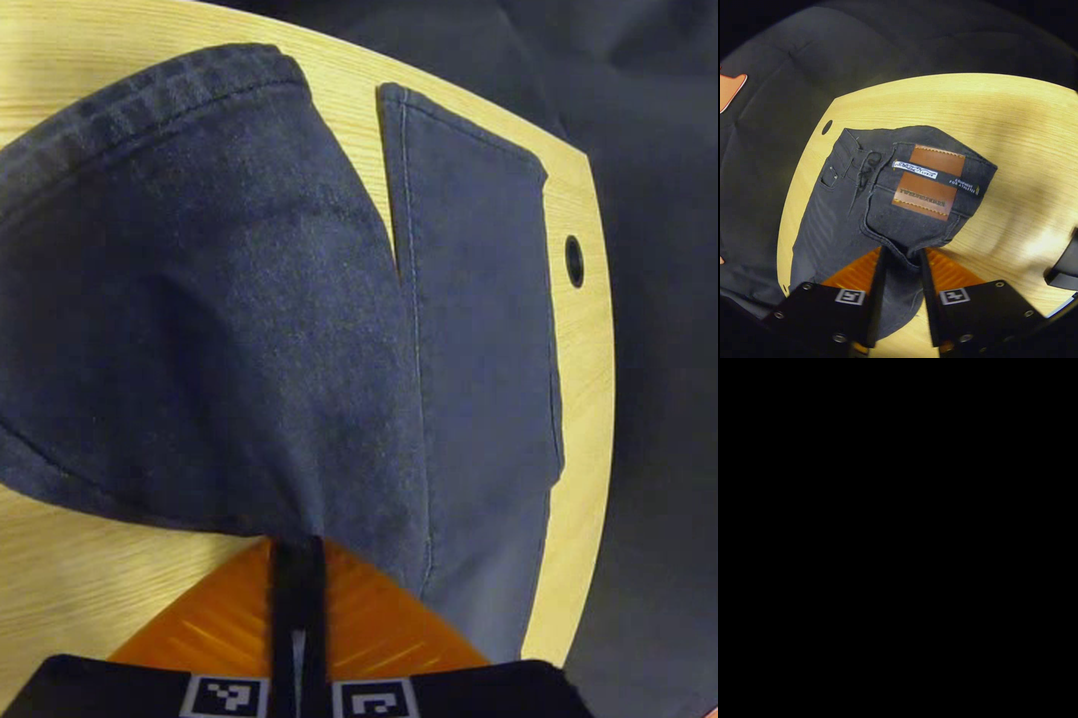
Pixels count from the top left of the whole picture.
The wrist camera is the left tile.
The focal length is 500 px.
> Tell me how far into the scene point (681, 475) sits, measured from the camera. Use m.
0.567
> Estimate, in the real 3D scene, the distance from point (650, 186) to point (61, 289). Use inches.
30.0
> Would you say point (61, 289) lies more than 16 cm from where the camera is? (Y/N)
N.
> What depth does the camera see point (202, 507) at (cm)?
15.5
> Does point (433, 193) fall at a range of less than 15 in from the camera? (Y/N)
Y.
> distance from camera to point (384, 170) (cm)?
24.1
